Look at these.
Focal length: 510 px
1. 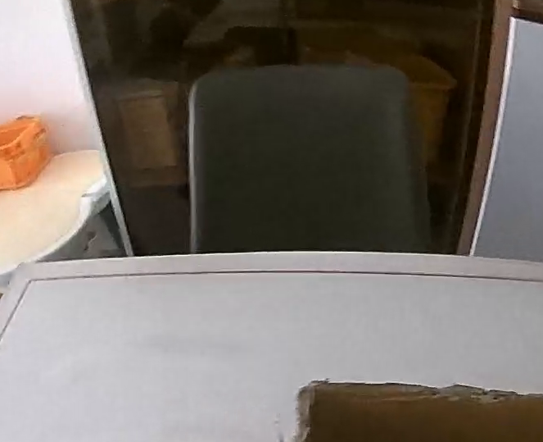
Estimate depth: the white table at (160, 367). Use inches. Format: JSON {"estimate_in": 17.3}
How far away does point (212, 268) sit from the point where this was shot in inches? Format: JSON {"estimate_in": 21.9}
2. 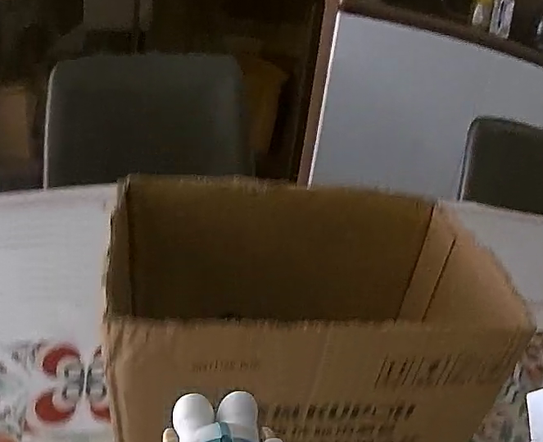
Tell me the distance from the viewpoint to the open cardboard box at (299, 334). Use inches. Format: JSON {"estimate_in": 8.8}
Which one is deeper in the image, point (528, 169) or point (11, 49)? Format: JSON {"estimate": "point (11, 49)"}
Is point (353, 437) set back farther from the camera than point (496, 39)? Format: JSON {"estimate": false}
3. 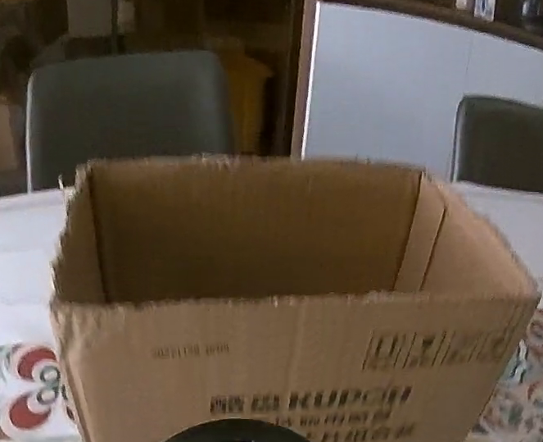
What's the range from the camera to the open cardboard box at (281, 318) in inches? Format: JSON {"estimate_in": 8.0}
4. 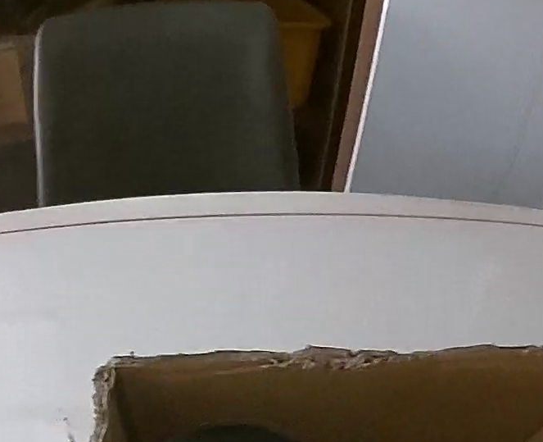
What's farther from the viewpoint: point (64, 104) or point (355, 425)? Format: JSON {"estimate": "point (64, 104)"}
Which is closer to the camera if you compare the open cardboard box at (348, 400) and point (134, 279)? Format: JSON {"estimate": "open cardboard box at (348, 400)"}
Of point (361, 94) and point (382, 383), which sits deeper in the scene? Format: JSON {"estimate": "point (361, 94)"}
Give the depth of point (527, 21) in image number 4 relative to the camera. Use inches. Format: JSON {"estimate_in": 34.0}
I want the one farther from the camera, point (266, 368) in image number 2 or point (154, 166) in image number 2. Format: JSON {"estimate": "point (154, 166) in image number 2"}
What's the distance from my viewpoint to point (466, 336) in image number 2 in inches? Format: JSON {"estimate_in": 9.5}
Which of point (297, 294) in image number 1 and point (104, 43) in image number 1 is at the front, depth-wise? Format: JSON {"estimate": "point (297, 294) in image number 1"}
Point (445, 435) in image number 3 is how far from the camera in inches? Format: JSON {"estimate_in": 10.8}
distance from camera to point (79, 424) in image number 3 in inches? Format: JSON {"estimate_in": 8.5}
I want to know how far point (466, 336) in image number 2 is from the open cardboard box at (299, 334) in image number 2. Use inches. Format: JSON {"estimate_in": 3.5}
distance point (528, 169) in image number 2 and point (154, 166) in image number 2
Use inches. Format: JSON {"estimate_in": 26.7}
